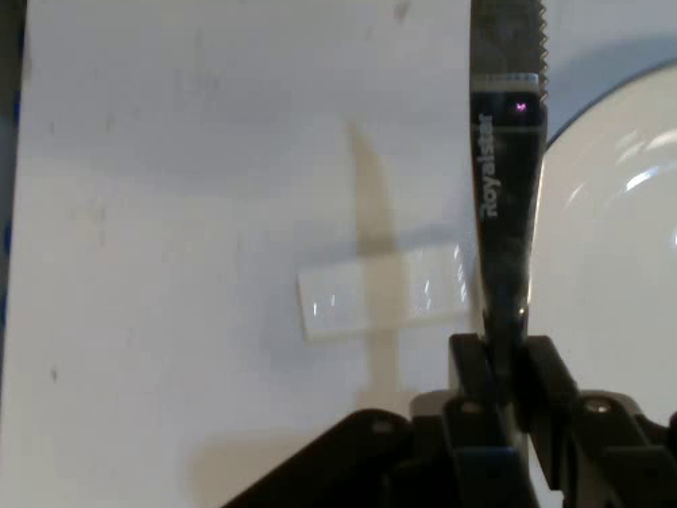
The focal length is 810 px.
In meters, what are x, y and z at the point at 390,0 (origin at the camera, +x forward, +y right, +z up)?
(0.374, 0.024, 0.117)

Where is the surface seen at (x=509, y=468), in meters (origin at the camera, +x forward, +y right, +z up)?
(0.113, 0.023, -0.029)

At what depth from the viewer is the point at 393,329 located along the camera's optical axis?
36.4 cm

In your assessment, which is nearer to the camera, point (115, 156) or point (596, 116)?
point (596, 116)

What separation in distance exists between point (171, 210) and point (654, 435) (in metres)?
0.287

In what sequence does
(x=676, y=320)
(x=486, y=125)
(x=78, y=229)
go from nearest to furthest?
(x=486, y=125)
(x=676, y=320)
(x=78, y=229)

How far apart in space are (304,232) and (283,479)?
25.7 cm

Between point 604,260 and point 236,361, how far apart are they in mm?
169

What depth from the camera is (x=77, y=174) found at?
392mm

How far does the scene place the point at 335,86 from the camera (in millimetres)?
376

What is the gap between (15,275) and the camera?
0.392 m

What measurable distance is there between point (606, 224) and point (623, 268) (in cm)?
2.1

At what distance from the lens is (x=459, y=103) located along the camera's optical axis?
36.7 centimetres

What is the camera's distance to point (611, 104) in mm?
346

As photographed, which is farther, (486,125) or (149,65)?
(149,65)

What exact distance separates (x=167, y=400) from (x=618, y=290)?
0.207 meters

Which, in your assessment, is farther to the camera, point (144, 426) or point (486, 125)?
point (144, 426)

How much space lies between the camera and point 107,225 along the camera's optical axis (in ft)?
1.272

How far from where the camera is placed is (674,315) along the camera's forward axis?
13.65 inches

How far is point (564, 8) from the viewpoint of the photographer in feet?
1.188

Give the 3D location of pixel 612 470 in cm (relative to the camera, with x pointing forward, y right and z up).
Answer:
(11.0, 3.7, -2.9)

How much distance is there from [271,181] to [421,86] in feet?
0.266

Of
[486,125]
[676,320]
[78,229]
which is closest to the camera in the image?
[486,125]
